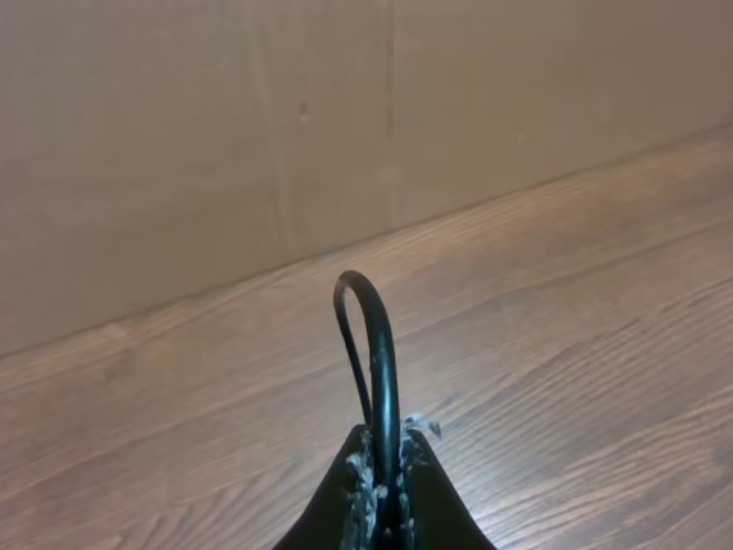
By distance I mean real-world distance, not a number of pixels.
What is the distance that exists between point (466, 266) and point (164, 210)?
0.382 m

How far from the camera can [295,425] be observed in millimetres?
556

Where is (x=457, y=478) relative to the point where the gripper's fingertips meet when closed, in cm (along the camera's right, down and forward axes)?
(9.1, 18.0, 41.8)

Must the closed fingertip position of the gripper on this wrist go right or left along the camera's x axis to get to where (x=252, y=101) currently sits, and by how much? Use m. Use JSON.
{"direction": "left", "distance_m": 0.116}

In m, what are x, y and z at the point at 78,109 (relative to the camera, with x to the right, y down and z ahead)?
(-0.250, -0.144, 0.444)

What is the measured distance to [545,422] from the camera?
1.782 ft

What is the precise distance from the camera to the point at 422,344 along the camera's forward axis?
23.95 inches

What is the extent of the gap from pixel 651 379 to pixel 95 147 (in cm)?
64.4

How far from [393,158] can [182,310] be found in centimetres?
33.3

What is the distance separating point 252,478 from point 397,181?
392 millimetres

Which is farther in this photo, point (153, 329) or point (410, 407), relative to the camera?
point (153, 329)

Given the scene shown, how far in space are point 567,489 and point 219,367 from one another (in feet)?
1.353

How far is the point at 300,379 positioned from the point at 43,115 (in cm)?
36.0

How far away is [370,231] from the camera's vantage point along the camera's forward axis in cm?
70.3

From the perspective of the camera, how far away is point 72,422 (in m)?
0.570

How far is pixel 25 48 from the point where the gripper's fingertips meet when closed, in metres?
0.455

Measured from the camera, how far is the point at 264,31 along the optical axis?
448mm

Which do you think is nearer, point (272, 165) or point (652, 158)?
point (272, 165)

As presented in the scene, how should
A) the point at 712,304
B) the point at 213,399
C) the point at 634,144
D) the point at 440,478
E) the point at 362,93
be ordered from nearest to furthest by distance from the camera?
1. the point at 440,478
2. the point at 362,93
3. the point at 213,399
4. the point at 712,304
5. the point at 634,144

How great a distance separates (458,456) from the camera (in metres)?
0.527

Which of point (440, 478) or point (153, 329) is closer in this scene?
point (440, 478)

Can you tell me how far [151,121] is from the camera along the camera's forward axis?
0.475m

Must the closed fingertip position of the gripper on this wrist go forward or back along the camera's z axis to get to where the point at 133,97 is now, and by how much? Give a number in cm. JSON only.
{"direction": "forward", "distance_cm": 35.7}

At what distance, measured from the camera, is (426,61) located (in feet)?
1.742

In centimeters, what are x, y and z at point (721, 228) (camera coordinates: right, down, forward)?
(52.4, -6.9, 69.7)

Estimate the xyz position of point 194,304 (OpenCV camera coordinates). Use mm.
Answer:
(-222, 39, 657)

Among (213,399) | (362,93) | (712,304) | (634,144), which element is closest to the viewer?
(362,93)
